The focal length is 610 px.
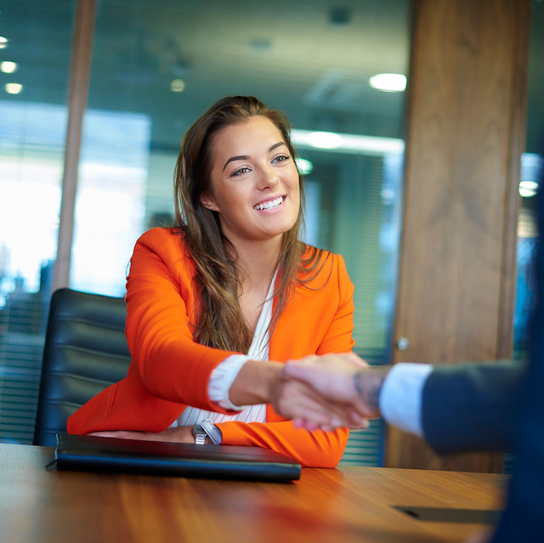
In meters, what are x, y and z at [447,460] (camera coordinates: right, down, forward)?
(0.85, 0.91, 2.94)

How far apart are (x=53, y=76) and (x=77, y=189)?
1.73 feet

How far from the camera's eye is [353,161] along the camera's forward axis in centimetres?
303

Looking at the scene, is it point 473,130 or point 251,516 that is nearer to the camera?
point 251,516

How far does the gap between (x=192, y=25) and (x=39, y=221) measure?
1178mm

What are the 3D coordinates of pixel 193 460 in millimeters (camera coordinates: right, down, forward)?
(-118, 284, 919)

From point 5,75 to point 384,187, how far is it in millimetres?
1849

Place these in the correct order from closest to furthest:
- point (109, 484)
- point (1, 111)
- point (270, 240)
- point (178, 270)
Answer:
1. point (109, 484)
2. point (178, 270)
3. point (270, 240)
4. point (1, 111)

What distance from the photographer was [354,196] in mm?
3020

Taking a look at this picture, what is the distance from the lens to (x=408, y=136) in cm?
301

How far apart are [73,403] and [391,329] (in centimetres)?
173

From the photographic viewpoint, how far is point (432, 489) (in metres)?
1.01

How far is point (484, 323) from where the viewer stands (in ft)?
9.87

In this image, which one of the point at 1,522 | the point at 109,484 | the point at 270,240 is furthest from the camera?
the point at 270,240

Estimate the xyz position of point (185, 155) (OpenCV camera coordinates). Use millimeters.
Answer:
(-253, -339, 1791)

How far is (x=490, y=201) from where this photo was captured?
3.04 metres

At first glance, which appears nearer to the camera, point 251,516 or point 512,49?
point 251,516

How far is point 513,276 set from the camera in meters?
3.04

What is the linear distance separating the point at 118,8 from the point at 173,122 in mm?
589

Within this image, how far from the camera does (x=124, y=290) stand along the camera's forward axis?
2.79m

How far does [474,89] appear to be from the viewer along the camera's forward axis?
10.0 feet

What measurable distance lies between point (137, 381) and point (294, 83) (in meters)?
2.09
